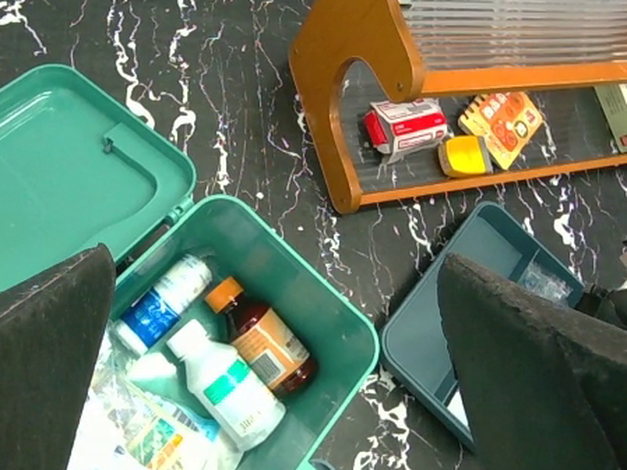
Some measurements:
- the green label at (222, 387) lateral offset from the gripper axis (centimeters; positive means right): -3.9
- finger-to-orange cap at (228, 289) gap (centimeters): 28.8
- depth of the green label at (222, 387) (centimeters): 39.3
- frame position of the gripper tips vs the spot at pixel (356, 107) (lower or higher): lower
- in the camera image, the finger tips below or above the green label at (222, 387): above
